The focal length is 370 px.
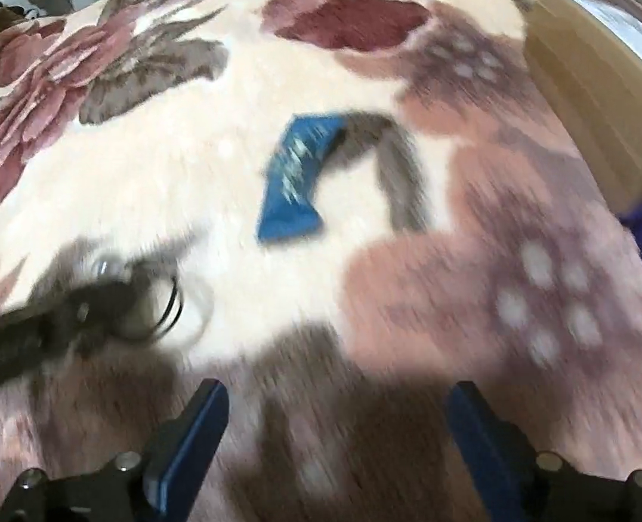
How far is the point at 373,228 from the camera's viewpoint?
0.574 ft

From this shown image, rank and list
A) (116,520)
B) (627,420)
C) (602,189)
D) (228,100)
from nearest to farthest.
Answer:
(116,520), (627,420), (602,189), (228,100)

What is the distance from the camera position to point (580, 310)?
0.128 m

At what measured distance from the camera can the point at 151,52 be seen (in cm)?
37.8

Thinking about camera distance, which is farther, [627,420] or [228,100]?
[228,100]

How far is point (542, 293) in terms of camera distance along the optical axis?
0.136 m

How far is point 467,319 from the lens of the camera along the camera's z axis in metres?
0.140

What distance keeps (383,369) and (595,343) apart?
3.70 inches

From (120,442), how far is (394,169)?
20.9 cm

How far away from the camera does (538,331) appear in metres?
0.129

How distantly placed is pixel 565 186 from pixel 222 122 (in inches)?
8.56

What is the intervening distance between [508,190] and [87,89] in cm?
55.2

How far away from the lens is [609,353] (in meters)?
0.117

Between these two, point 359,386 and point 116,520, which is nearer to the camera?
point 116,520

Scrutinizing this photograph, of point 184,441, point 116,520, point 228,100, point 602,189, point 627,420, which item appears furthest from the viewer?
point 228,100

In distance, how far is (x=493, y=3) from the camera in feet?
0.907

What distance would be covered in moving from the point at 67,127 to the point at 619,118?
567 mm

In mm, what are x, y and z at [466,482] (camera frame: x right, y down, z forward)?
(55, 83, 112)

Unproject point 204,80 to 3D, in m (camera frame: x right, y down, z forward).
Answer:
(-0.098, -0.154, 0.273)

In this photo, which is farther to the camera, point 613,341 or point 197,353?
point 197,353

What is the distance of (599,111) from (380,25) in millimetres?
193

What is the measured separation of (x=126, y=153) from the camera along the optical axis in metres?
0.264

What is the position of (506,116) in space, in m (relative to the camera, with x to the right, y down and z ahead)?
(0.114, -0.093, 0.197)
